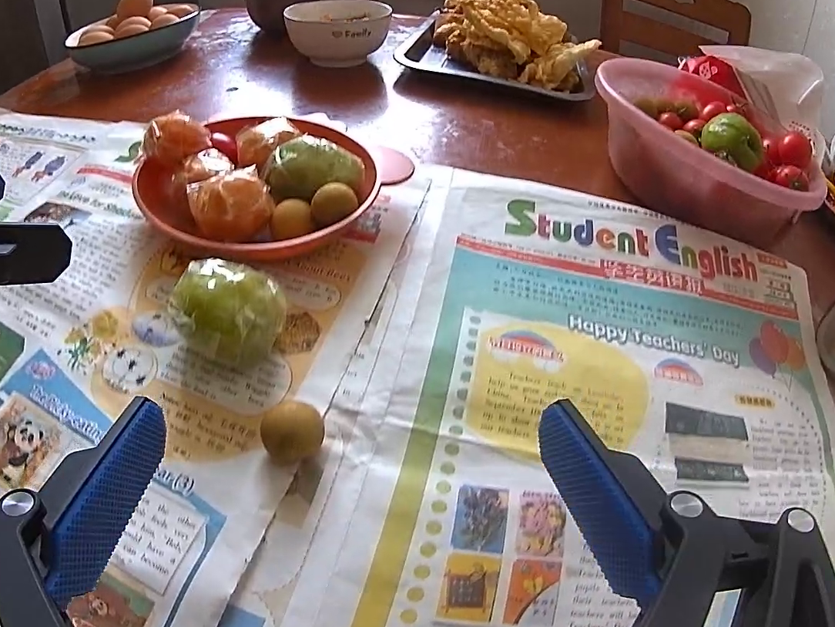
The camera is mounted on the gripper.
How about the small brown fruit, does it exceed 0.05 meters across? (Y/N)
Answer: N
The small brown fruit and the newspaper: which one is nearer to the camera?
Answer: the small brown fruit
